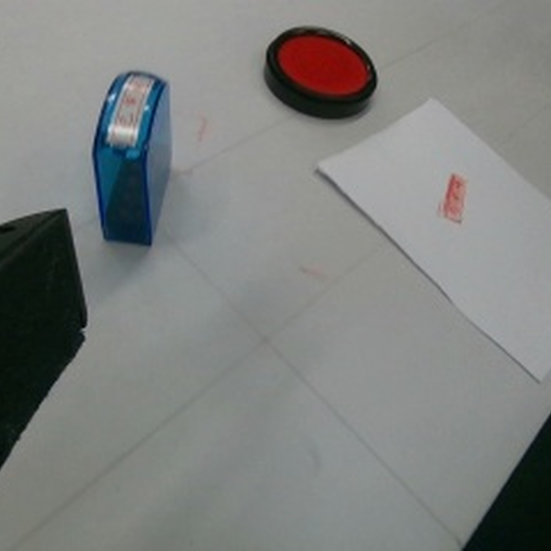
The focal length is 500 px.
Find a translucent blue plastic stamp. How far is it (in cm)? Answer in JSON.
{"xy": [134, 138], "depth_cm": 18.2}
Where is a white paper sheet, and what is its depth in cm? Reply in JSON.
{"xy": [501, 251], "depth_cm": 26.5}
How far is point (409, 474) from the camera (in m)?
0.192
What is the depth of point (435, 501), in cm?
18.9
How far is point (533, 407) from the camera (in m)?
0.220
